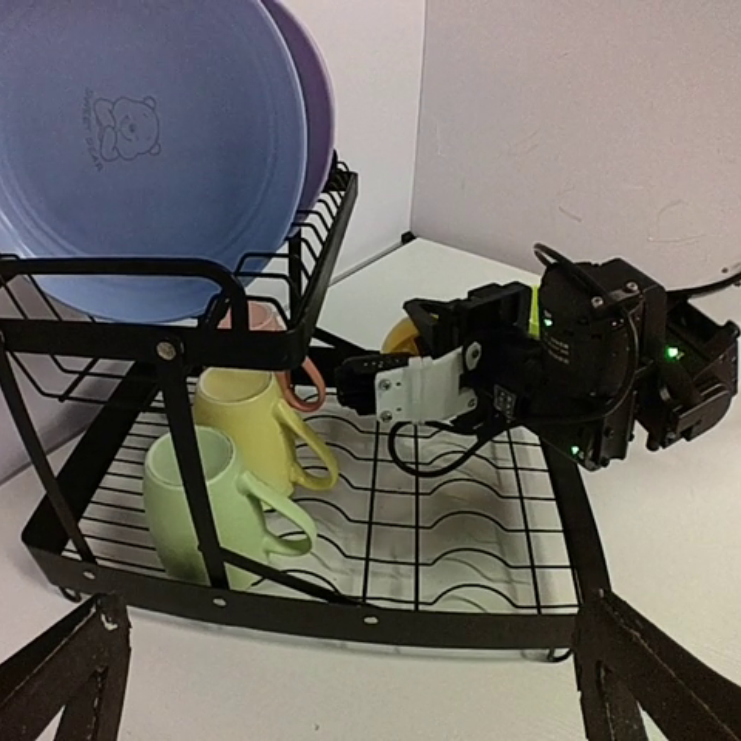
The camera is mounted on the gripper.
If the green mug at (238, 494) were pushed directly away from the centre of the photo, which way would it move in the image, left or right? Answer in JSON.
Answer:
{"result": "left"}
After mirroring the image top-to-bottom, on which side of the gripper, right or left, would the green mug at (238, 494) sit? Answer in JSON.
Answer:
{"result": "left"}
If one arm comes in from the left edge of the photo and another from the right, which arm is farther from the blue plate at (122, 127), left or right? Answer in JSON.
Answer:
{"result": "right"}
